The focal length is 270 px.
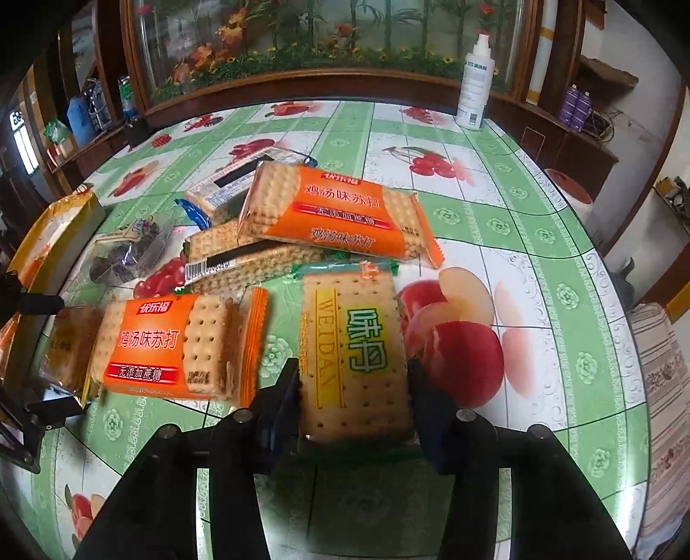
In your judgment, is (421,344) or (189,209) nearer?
(421,344)

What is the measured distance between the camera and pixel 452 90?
79.6cm

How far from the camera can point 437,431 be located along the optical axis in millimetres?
73

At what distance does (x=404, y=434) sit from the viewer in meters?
0.095

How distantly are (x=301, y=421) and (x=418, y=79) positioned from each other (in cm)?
118.8

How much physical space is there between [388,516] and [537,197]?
307 mm

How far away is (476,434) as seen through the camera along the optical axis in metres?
0.066

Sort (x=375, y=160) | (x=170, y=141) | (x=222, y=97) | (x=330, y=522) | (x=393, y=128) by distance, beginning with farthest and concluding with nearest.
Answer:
1. (x=222, y=97)
2. (x=170, y=141)
3. (x=393, y=128)
4. (x=375, y=160)
5. (x=330, y=522)

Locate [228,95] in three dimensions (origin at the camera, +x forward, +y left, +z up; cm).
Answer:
(82.9, 54.6, 89.2)

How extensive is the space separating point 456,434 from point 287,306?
11.2cm

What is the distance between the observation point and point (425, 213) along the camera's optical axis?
198mm

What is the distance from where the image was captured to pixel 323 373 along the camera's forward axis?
0.352ft

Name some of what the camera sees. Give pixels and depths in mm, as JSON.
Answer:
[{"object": "white spray bottle", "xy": [475, 86], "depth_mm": 274}, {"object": "barcode cracker pack", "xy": [242, 259], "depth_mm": 142}, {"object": "green-and-yellow WEIDAN cracker pack", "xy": [354, 345], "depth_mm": 115}]

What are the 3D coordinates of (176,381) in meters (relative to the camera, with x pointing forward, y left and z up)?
(0.101, 0.083, -0.040)

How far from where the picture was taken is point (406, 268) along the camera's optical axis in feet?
0.542

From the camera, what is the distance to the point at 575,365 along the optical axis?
4.91 inches

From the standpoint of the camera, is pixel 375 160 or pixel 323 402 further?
pixel 375 160

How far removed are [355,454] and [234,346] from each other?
7.8 cm
